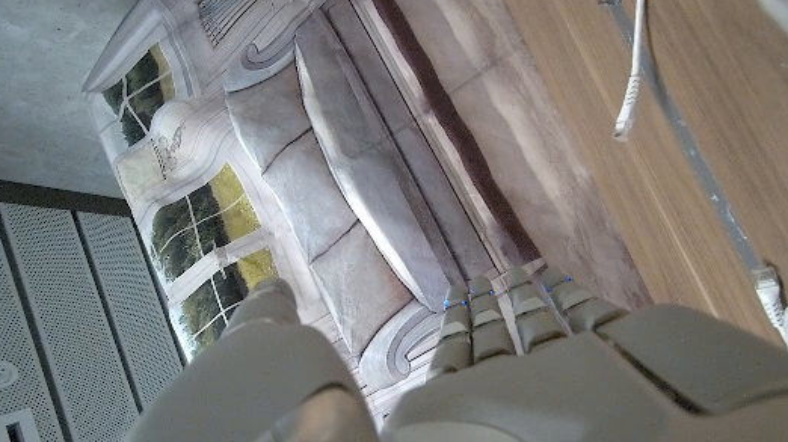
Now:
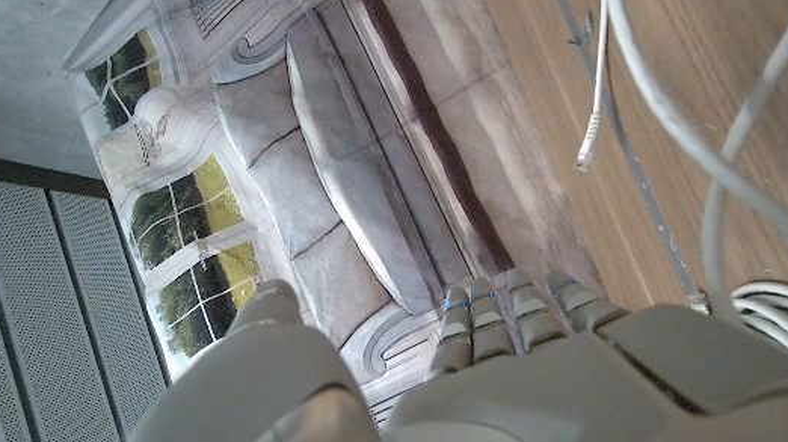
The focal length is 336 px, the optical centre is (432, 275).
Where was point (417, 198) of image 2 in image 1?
[434, 191]
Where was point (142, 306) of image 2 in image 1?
[167, 319]
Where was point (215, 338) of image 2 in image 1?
hidden
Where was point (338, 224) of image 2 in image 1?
[355, 223]
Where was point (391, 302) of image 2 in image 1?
[413, 301]
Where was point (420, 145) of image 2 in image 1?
[435, 137]
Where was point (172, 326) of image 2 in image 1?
[196, 336]
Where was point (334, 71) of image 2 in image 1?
[343, 69]
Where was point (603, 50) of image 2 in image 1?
[642, 4]
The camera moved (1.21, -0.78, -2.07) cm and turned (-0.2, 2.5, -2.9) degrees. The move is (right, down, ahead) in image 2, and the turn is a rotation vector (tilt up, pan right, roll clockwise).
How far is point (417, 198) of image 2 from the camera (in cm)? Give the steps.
Same point in image 1: (434, 191)
Lens distortion: small
Corrected for the turn = (434, 191) rotated by (0.2, -2.5, 2.9) degrees = (424, 190)
Parallax in y = 190 - 198 = -8 px, too small to triangulate
Estimated depth ≈ 58.1 cm
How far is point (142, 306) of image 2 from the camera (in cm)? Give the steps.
Same point in image 1: (167, 319)
Lens distortion: small
Corrected for the turn = (167, 319) rotated by (0.2, -2.5, 2.9) degrees = (141, 305)
Parallax in x = 141 - 142 = -1 px, too small to triangulate
Estimated depth ≈ 132.1 cm
